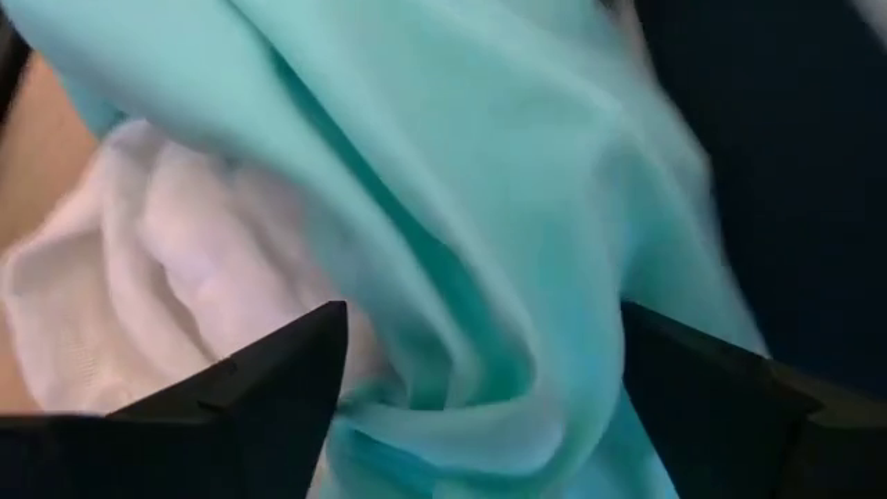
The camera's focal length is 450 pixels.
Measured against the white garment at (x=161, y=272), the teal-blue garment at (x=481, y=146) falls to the right in the image.
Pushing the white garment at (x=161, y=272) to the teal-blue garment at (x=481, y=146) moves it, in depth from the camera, closer
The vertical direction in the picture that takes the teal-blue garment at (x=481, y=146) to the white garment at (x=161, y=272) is down.
